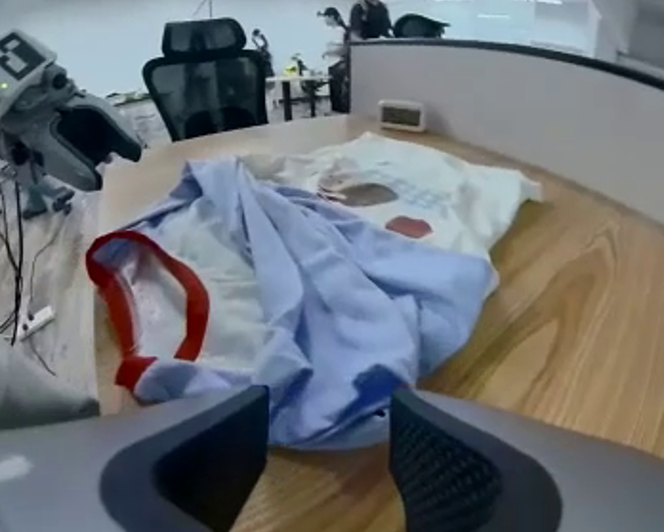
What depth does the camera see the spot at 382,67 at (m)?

0.774 metres.

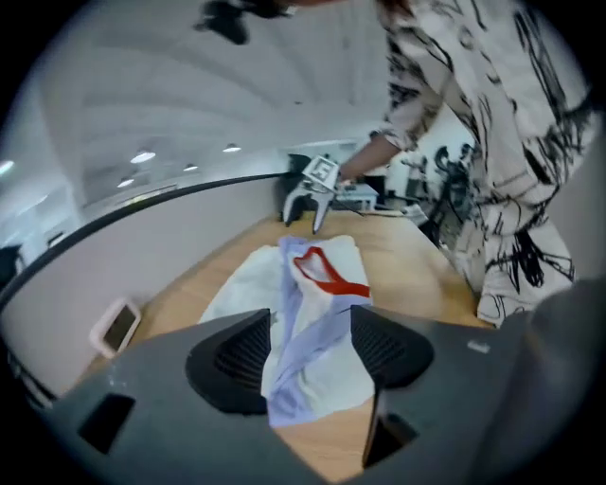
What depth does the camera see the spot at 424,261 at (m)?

0.318 metres.

